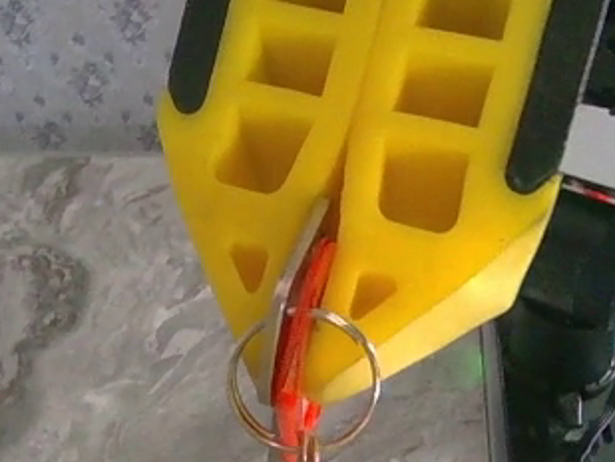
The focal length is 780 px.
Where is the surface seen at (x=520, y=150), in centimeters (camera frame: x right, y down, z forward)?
(2.5, -0.9, 9.1)

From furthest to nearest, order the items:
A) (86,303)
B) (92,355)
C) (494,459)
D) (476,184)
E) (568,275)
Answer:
(86,303) > (92,355) > (494,459) > (568,275) > (476,184)

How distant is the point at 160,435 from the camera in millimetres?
477

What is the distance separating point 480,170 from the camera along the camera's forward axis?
92mm

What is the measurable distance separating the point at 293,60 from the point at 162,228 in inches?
21.71

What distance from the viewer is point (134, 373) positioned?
51.7 cm

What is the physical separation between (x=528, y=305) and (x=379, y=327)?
0.361 metres

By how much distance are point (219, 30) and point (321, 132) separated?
0.019m

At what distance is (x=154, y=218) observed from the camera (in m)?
0.651

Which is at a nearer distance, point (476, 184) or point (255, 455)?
point (476, 184)

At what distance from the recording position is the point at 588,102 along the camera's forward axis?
151 mm

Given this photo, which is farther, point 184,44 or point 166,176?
point 166,176

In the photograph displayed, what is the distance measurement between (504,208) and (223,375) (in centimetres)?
43.8

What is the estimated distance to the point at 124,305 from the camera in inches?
22.39

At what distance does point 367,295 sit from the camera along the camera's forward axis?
9.6 cm

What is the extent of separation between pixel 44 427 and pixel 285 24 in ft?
1.464

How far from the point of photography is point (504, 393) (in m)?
0.481

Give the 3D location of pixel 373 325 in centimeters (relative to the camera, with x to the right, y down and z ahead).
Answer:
(0.8, 1.1, 9.3)

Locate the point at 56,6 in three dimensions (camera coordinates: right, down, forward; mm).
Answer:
(-236, -210, 734)

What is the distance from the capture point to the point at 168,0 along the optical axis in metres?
0.720

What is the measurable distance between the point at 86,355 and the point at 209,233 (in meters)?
0.465

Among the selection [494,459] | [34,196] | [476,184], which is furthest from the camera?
[34,196]
